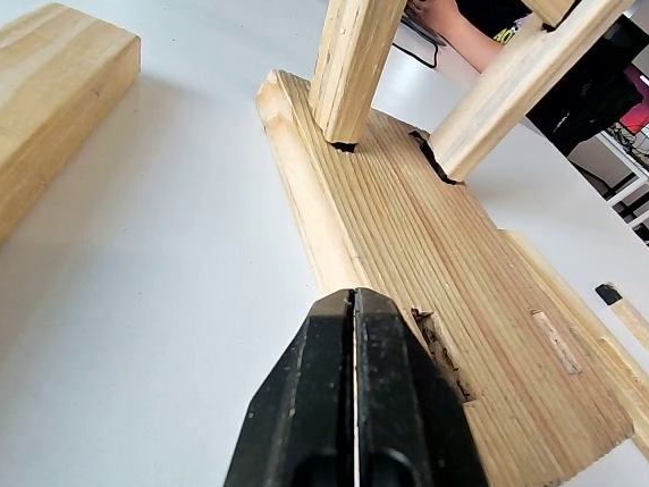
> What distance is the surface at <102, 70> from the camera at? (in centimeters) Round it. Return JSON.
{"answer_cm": 15}
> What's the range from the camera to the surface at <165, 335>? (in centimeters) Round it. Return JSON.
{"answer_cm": 11}
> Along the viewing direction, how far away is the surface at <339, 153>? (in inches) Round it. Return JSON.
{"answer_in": 7}
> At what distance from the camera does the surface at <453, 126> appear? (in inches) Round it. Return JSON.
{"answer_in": 9}
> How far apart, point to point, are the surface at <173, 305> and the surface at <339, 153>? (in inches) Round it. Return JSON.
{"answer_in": 4}
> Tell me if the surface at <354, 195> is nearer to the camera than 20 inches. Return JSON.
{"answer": true}
